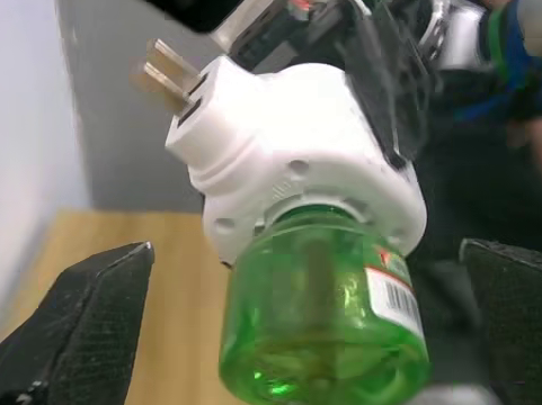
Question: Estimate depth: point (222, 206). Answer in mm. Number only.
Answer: 110

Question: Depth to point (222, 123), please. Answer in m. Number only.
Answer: 0.102

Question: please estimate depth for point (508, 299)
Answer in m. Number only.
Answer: 0.085

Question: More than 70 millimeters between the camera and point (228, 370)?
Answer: yes

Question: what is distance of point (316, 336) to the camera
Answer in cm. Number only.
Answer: 8.1

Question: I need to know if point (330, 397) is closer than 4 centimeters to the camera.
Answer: no

